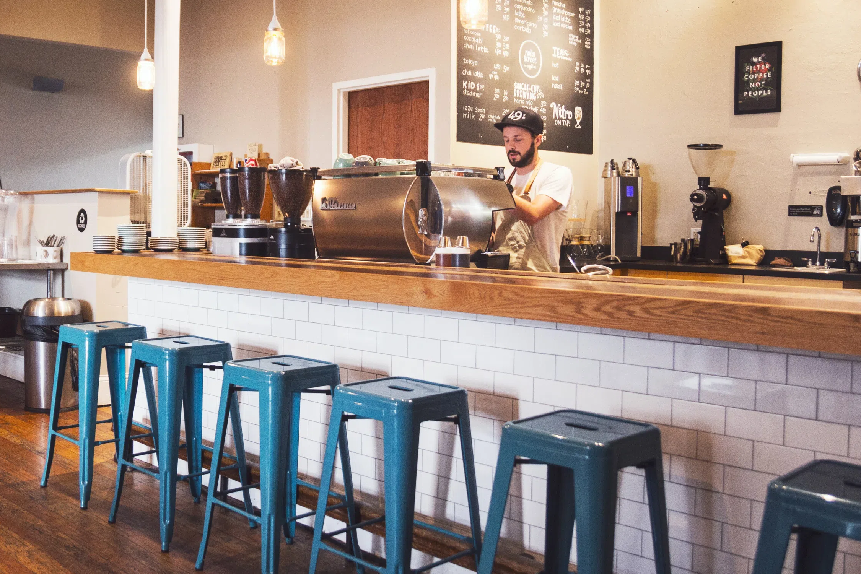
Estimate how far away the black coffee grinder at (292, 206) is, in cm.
348.8
